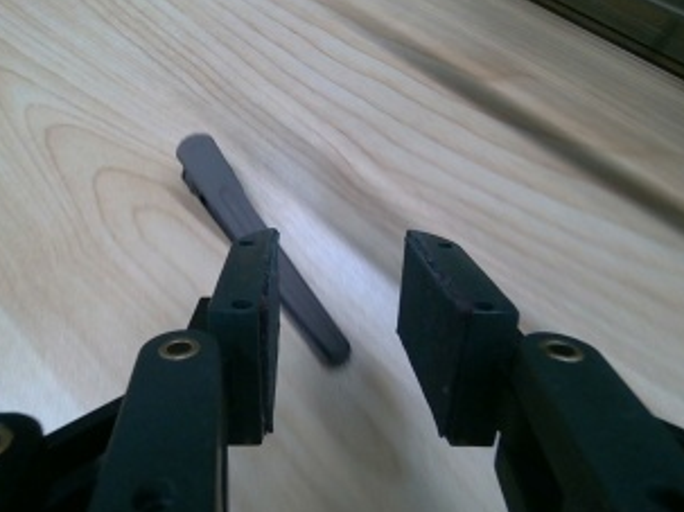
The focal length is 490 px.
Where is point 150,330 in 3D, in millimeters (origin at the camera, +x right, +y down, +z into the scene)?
(-51, 20, 127)

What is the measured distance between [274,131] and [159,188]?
0.042m

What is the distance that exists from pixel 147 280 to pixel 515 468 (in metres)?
0.104

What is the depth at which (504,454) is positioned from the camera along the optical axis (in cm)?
7.4

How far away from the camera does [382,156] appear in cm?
15.8

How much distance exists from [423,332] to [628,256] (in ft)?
0.276

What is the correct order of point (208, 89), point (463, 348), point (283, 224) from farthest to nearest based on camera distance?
point (208, 89) → point (283, 224) → point (463, 348)

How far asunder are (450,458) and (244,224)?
0.270 feet

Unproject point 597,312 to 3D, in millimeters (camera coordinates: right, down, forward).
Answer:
(66, 15, 134)

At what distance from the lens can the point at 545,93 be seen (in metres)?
0.173

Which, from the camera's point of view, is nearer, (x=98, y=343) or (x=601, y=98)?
(x=98, y=343)

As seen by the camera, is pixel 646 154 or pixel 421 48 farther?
pixel 421 48

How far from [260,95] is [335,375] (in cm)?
10.2

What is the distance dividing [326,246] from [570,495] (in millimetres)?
95

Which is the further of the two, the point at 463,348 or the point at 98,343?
the point at 98,343

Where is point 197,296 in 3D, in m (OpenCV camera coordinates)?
(-0.040, 0.011, 0.132)

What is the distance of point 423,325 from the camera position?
0.297ft

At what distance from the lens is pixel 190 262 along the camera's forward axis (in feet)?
0.451

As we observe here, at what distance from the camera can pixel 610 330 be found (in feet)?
0.431

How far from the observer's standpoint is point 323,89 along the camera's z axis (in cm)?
17.2

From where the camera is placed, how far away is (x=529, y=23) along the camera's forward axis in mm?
191

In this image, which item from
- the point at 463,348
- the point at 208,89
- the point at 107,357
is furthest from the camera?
the point at 208,89

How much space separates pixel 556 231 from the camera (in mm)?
146
